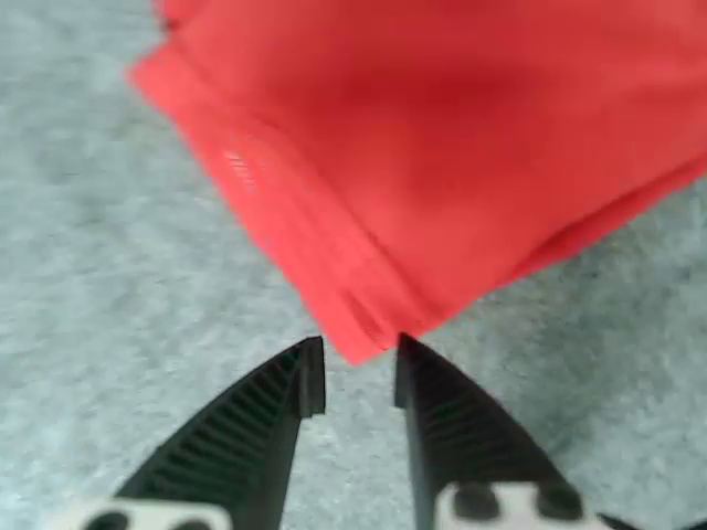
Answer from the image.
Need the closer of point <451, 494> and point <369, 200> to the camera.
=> point <451, 494>
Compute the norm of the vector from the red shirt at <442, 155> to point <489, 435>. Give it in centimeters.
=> 11.9
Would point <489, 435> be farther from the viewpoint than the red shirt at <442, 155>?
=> nope
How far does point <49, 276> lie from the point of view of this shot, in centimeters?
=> 20.6
